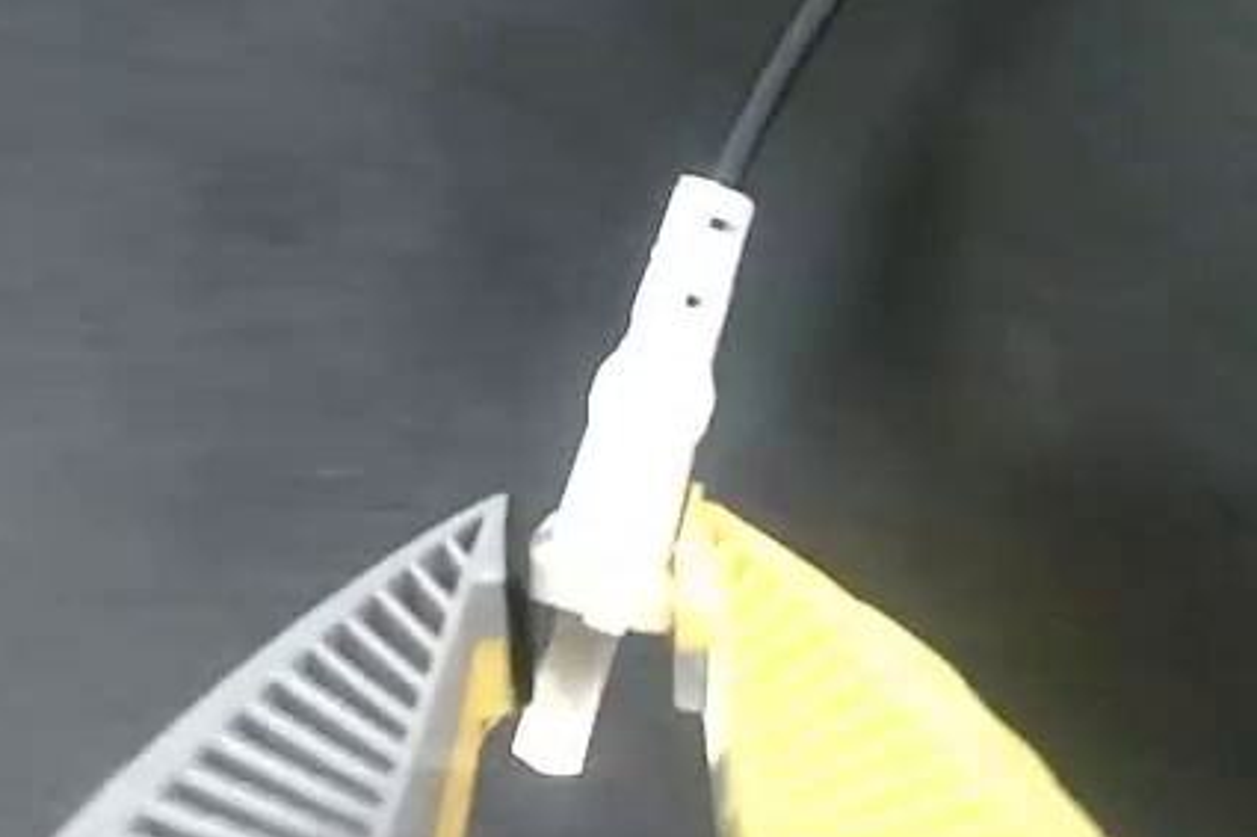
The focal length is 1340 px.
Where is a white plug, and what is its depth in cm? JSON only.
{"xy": [604, 545], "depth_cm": 12.1}
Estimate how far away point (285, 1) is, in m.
0.152
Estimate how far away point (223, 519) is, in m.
0.160
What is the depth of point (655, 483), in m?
0.123
